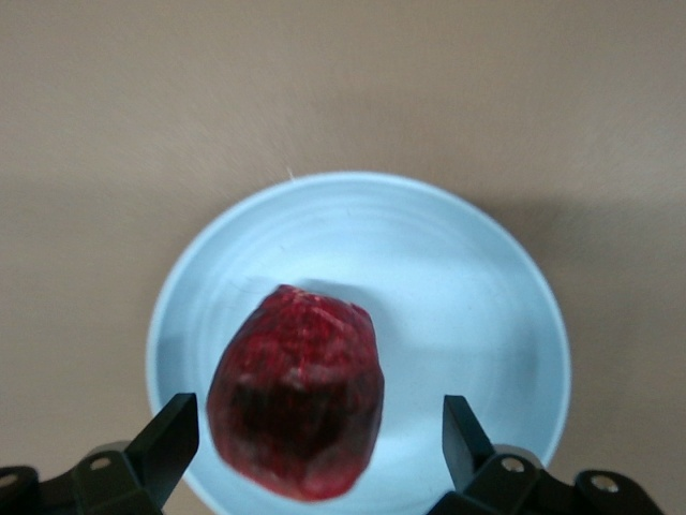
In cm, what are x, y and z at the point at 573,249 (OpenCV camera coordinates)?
(11.2, -0.6, 20.4)

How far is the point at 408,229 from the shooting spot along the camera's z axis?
7.82 inches

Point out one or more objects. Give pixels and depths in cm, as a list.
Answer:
- apple [299,401]: 13.4 cm
- blue plate [483,290]: 20.0 cm

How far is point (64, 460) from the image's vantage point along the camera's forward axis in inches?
9.44

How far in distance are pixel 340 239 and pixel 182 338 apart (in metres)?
0.093

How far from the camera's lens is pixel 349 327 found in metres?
0.157

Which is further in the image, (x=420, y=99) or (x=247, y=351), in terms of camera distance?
(x=420, y=99)

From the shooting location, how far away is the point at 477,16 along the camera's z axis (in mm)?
191

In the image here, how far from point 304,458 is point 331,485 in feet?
0.046

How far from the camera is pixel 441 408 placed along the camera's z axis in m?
0.211

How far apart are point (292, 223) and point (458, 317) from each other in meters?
0.093

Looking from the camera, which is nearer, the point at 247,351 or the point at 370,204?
the point at 247,351

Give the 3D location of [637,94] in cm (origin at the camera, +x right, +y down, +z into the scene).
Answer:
(13.5, -7.8, 19.2)

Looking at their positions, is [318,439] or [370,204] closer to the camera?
[318,439]

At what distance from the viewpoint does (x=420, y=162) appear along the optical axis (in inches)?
7.96

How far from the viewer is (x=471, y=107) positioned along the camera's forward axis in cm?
19.7

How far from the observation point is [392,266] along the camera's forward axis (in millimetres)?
203

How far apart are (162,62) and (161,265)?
0.331 ft
